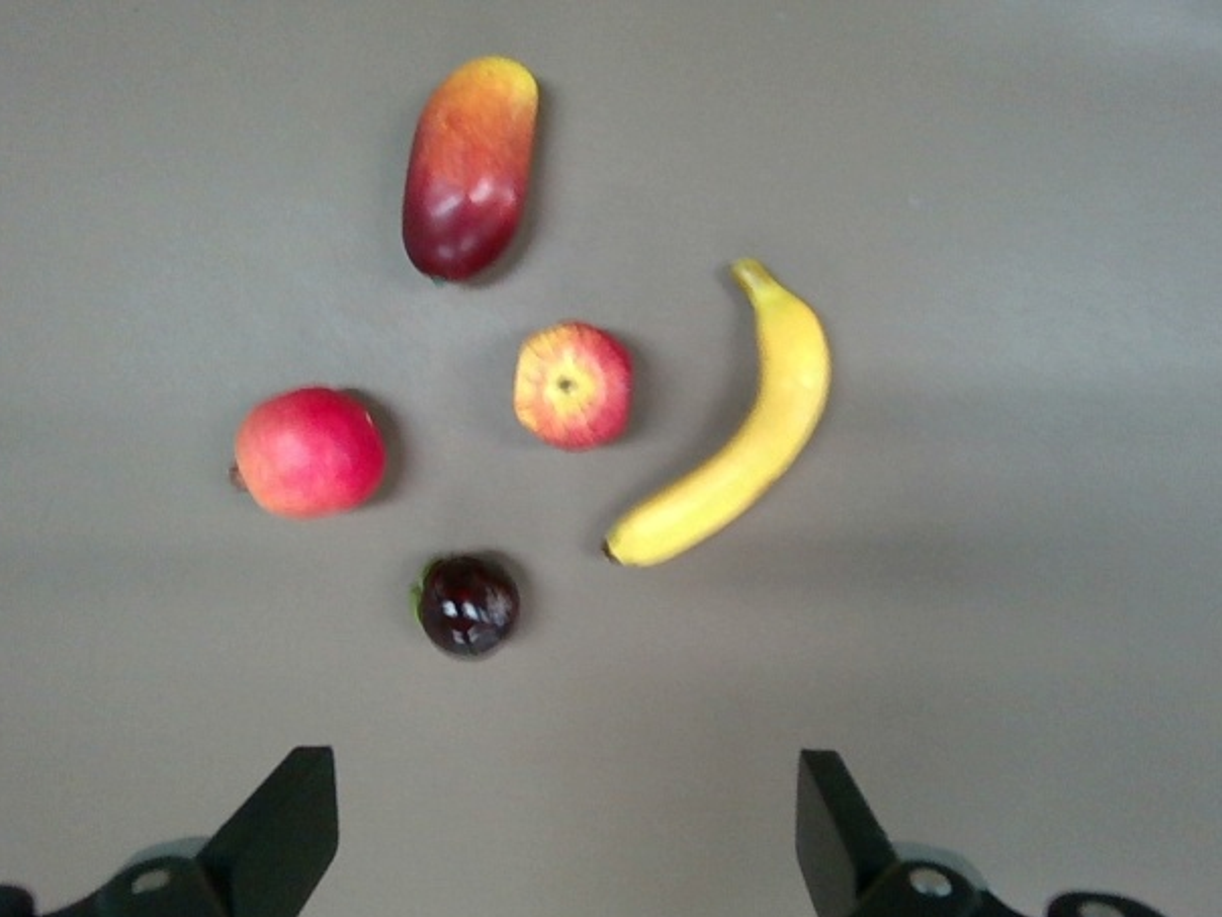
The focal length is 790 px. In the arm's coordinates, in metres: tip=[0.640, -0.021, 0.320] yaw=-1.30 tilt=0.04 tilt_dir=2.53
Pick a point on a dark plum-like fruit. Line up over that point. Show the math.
Dark plum-like fruit: pixel (468, 604)
Going straight down, the gripper lands at: (615, 541)
Gap right in the picture ≈ -0.085 m
Gap up in the picture ≈ -0.032 m
Picture right, in the arm's axes = (cos(yaw), sin(yaw)) = (cos(-1.30), sin(-1.30)) = (0.267, -0.964)
Picture up, in the arm's axes = (-sin(yaw), cos(yaw)) = (0.964, 0.267)
Move = gap right × picture right + gap up × picture up = -0.085 × (0.267, -0.964) + (-0.032) × (0.964, 0.267) = (-0.054, 0.073) m
Target = tip + move = (0.640, -0.021) + (-0.054, 0.073) = (0.586, 0.052) m
Length of the move = √((-0.054)² + 0.073²) = 0.091 m
Already lined up (within 0.02 m)? 0.091 ≥ 0.02, so no
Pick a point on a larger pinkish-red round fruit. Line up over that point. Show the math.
Larger pinkish-red round fruit: pixel (310, 452)
Going straight down, the gripper lands at: (615, 541)
Gap right in the picture ≈ -0.163 m
Gap up in the picture ≈ 0.058 m
Picture right, in the arm's axes = (cos(yaw), sin(yaw)) = (cos(-1.30), sin(-1.30)) = (0.267, -0.964)
Picture up, in the arm's axes = (-sin(yaw), cos(yaw)) = (0.964, 0.267)
Move = gap right × picture right + gap up × picture up = -0.163 × (0.267, -0.964) + 0.058 × (0.964, 0.267) = (0.012, 0.173) m
Target = tip + move = (0.640, -0.021) + (0.012, 0.173) = (0.652, 0.152) m
Length of the move = √(0.012² + 0.173²) = 0.173 m
Already lined up (within 0.02 m)? 0.173 ≥ 0.02, so no
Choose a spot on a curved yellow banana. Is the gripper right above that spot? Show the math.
Curved yellow banana: pixel (741, 436)
Going straight down, the gripper lands at: (615, 541)
Gap right in the picture ≈ 0.073 m
Gap up in the picture ≈ 0.061 m
Picture right, in the arm's axes = (cos(yaw), sin(yaw)) = (cos(-1.30), sin(-1.30)) = (0.267, -0.964)
Picture up, in the arm's axes = (-sin(yaw), cos(yaw)) = (0.964, 0.267)
Move = gap right × picture right + gap up × picture up = 0.073 × (0.267, -0.964) + 0.061 × (0.964, 0.267) = (0.078, -0.054) m
Target = tip + move = (0.640, -0.021) + (0.078, -0.054) = (0.718, -0.075) m
Length of the move = √(0.078² + (-0.054)²) = 0.095 m
Lined up (within 0.02 m)? 0.095 ≥ 0.02, so no
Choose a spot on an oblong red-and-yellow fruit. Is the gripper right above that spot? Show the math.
Oblong red-and-yellow fruit: pixel (470, 169)
Going straight down, the gripper lands at: (615, 541)
Gap right in the picture ≈ -0.071 m
Gap up in the picture ≈ 0.203 m
Picture right, in the arm's axes = (cos(yaw), sin(yaw)) = (cos(-1.30), sin(-1.30)) = (0.267, -0.964)
Picture up, in the arm's axes = (-sin(yaw), cos(yaw)) = (0.964, 0.267)
Move = gap right × picture right + gap up × picture up = -0.071 × (0.267, -0.964) + 0.203 × (0.964, 0.267) = (0.177, 0.123) m
Target = tip + move = (0.640, -0.021) + (0.177, 0.123) = (0.817, 0.102) m
Length of the move = √(0.177² + 0.123²) = 0.216 m
Lined up (within 0.02 m)? 0.216 ≥ 0.02, so no
